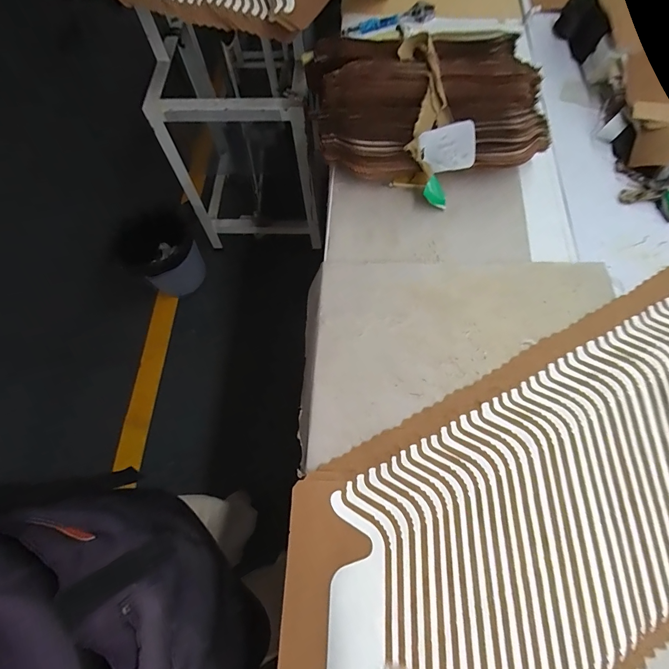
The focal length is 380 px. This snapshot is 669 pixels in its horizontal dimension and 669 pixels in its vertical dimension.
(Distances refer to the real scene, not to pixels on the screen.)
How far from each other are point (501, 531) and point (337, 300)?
1.346 feet

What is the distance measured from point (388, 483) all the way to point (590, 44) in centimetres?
106.0

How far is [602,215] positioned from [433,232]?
0.34 meters

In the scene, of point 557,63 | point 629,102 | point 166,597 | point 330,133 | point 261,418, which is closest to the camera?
point 166,597

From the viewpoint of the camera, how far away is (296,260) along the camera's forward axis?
1.60 metres

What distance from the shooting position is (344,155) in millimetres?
690

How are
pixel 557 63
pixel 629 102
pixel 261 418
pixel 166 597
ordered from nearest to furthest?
pixel 166 597, pixel 629 102, pixel 557 63, pixel 261 418

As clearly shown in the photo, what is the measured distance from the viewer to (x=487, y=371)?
605 mm

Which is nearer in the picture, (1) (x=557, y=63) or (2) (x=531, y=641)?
(2) (x=531, y=641)

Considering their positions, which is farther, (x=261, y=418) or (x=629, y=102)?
(x=261, y=418)

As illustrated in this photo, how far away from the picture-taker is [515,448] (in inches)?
21.79

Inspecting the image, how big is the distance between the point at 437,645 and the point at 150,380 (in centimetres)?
133.3

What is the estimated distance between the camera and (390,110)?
704 mm

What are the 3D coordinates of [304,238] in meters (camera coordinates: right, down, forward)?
(-0.121, -0.386, 1.527)

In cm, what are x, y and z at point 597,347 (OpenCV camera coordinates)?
(42.6, 2.1, 62.0)

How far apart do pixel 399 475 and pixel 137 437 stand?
1.16 m

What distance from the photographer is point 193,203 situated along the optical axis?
140.7 centimetres

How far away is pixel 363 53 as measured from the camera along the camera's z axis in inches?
30.81

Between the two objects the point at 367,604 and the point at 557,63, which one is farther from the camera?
the point at 557,63

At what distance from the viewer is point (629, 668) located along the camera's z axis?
0.46m

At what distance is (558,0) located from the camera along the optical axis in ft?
3.32

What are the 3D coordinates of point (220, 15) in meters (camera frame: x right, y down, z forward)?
(-0.252, -0.708, 0.847)

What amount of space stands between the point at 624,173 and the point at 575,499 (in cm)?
64.4
